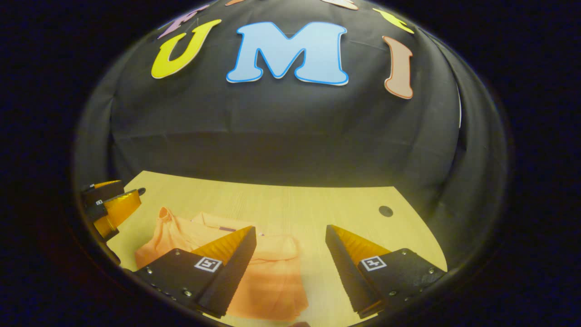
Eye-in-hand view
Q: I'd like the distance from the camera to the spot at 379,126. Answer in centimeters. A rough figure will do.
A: 39 centimeters, roughly.
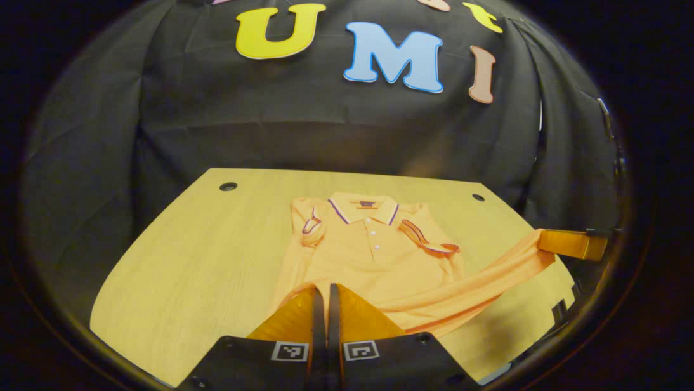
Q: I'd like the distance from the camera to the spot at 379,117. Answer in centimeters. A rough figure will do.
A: 66 centimeters, roughly.
